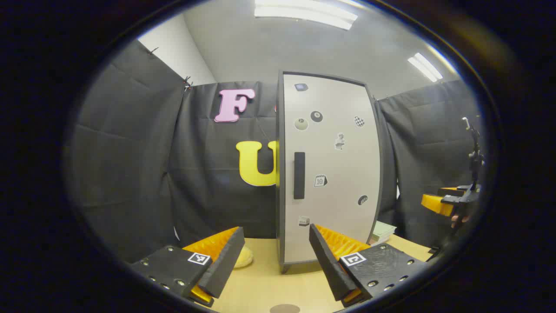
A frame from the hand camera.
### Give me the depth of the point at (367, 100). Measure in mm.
439 millimeters.

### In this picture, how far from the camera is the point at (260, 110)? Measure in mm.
The point at (260, 110) sits about 980 millimeters away.

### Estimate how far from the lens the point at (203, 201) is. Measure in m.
Around 0.794 meters.

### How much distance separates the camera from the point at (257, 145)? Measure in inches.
Roughly 34.7 inches from the viewpoint.

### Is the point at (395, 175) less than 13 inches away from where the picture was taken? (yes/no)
no

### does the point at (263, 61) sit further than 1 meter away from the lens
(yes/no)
yes

